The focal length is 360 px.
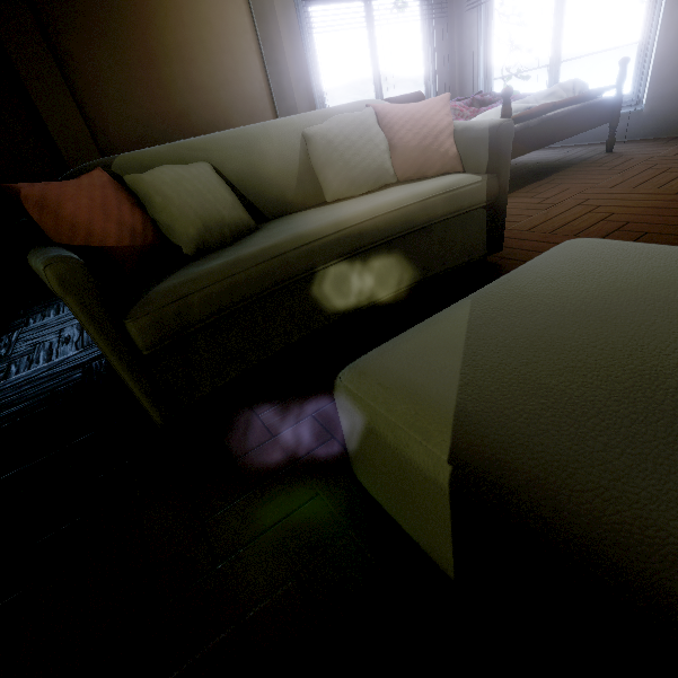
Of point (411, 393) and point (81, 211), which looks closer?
point (411, 393)

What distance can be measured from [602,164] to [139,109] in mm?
4322

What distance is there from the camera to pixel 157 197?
135cm

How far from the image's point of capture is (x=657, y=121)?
149 inches

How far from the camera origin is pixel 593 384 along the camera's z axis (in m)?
0.57

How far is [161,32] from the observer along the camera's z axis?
3341mm

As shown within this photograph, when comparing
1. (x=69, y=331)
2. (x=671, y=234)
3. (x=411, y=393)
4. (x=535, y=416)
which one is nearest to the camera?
(x=535, y=416)

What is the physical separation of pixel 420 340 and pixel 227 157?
53.7 inches

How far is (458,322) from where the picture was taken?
2.66 ft

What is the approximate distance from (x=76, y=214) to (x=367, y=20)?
448 centimetres

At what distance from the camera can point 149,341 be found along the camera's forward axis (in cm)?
109

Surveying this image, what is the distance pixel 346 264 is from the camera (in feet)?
5.08

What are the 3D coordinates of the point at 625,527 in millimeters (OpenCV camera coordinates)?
(310, 204, 389)

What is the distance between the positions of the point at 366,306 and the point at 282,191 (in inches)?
27.4

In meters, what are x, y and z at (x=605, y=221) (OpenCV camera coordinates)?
(1.57, -0.69, 2.16)

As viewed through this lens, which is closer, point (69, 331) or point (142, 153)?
point (142, 153)

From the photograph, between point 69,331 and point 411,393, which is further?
point 69,331

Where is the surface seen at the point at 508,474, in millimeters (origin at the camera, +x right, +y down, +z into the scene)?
(223, 179, 475)

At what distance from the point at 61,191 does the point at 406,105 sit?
160cm

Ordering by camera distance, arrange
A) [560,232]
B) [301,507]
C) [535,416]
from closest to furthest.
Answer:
[535,416]
[301,507]
[560,232]

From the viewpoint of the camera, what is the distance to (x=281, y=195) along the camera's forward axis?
176 cm

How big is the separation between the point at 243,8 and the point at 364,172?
3.25 m

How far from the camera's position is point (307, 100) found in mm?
4252
